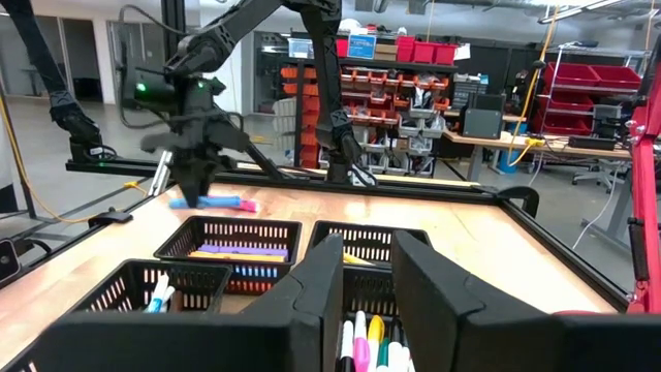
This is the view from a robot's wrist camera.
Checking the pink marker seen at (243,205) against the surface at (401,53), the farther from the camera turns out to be the surface at (401,53).
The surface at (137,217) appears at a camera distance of 56cm.
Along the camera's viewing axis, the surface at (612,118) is 275cm out.
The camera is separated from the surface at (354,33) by 203cm.
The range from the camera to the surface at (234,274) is 38cm.
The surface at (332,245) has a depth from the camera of 9cm.
